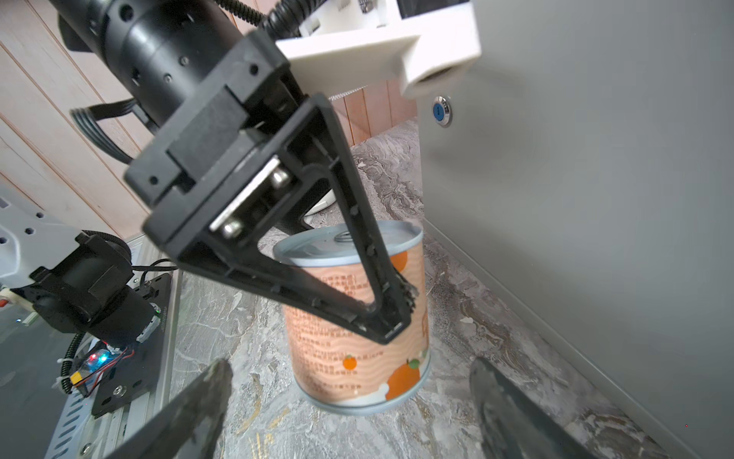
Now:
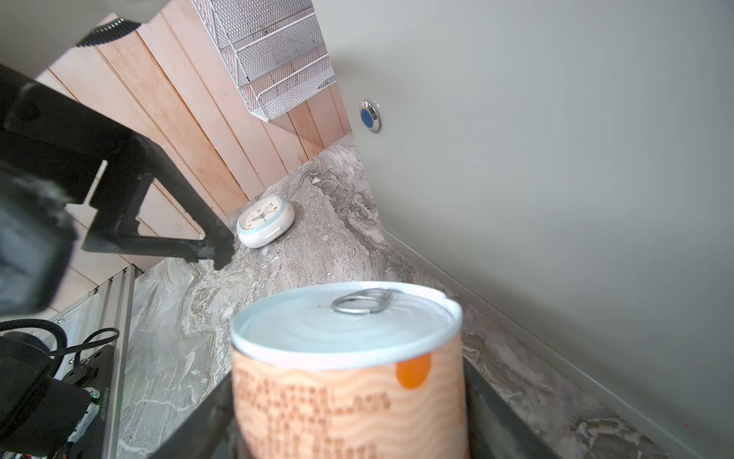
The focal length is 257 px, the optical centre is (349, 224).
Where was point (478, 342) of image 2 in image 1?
[503, 332]
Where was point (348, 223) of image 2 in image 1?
[389, 208]
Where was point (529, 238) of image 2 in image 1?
[576, 239]
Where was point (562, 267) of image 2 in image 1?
[602, 269]
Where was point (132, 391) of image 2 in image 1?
[186, 314]
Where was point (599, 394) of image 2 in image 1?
[613, 394]
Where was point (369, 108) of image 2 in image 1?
[443, 103]
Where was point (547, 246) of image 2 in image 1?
[592, 248]
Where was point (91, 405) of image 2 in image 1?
[154, 317]
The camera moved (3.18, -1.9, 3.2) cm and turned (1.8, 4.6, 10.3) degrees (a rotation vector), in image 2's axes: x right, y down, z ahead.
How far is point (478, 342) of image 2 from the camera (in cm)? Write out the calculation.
Same point in image 1: (503, 332)
Lens distortion: small
With the camera's turn undone = (503, 332) rotated by (-1.8, -4.6, -10.3) degrees = (494, 310)
Disparity in y = 310 - 342 = -32 px
Pixels from centre = 310 - 224 = 86 px
Depth = (focal length * move down - pixels from centre * move ahead) / disparity = (257 * (-1.9) - 86 * 3.2) / (-32) = (-488.3 - 275.2) / (-32) = -763.5 / (-32) = 23.9 cm
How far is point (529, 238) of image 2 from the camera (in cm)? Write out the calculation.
Same point in image 1: (576, 239)
Lens distortion: small
With the camera's turn undone = (576, 239) rotated by (-1.8, -4.6, -10.3) degrees = (541, 209)
Disparity in y = 209 - 238 = -29 px
Pixels from centre = 209 - 224 = -15 px
Depth = (focal length * move down - pixels from centre * move ahead) / disparity = (257 * (-1.9) - (-15) * 3.2) / (-29) = (-488.3 - (-48)) / (-29) = -440.3 / (-29) = 15.2 cm
